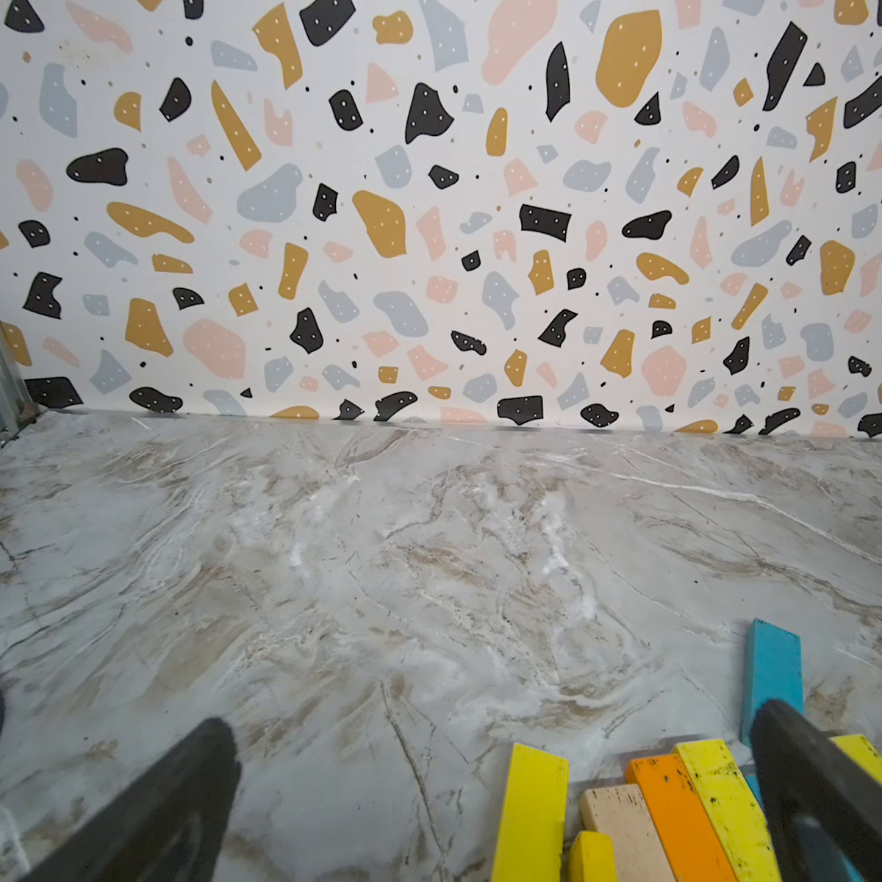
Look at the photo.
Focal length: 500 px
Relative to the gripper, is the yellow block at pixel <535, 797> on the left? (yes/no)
no
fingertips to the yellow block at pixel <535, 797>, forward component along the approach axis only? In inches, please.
roughly 3.2in
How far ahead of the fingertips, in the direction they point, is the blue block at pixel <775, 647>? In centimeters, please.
roughly 17.8cm
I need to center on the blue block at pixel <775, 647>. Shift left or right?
right
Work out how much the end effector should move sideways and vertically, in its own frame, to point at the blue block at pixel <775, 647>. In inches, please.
right by 7.9in; down by 6.6in
